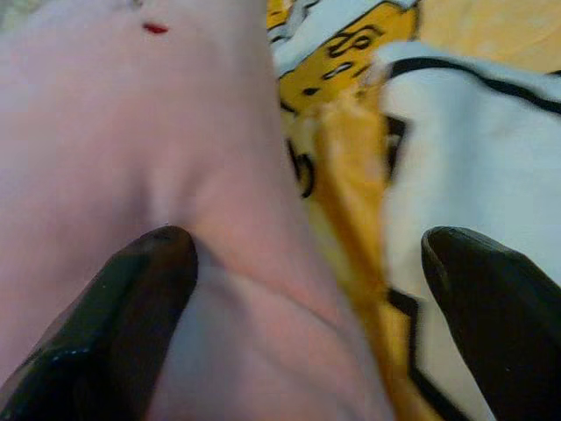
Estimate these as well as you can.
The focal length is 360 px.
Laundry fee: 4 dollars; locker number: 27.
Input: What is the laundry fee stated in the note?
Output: The laundry fee is 4 dollars.
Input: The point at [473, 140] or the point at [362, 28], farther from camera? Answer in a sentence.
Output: Given the point at [473, 140] and the point at [362, 28], the farther one from the lens is the point at [362, 28].
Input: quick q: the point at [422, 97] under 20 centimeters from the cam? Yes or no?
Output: Yes.
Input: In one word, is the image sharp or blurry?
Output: Blurry
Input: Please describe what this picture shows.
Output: The picture shows two dark gripper fingers close to a soft pink item, beside yellow and white fabric printed with black lines and a cartoon-like face.
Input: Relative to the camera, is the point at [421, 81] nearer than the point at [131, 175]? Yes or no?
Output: No.
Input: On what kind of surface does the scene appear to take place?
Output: The scene appears to take place on soft fabric, part of which bears a printed pattern.
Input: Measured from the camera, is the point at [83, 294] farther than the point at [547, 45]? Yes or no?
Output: No.
